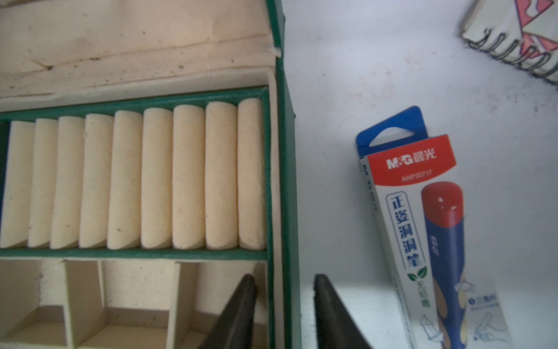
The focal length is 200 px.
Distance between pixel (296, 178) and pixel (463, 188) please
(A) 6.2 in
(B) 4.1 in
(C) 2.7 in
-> (B) 4.1 in
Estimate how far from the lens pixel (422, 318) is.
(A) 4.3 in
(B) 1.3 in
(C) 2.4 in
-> (A) 4.3 in
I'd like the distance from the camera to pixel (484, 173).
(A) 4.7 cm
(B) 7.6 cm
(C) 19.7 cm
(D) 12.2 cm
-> (D) 12.2 cm
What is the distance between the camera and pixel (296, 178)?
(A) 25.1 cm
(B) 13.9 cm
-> (B) 13.9 cm
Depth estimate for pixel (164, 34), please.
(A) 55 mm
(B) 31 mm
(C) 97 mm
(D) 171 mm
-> (C) 97 mm
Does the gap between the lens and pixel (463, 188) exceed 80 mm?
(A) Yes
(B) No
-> (A) Yes
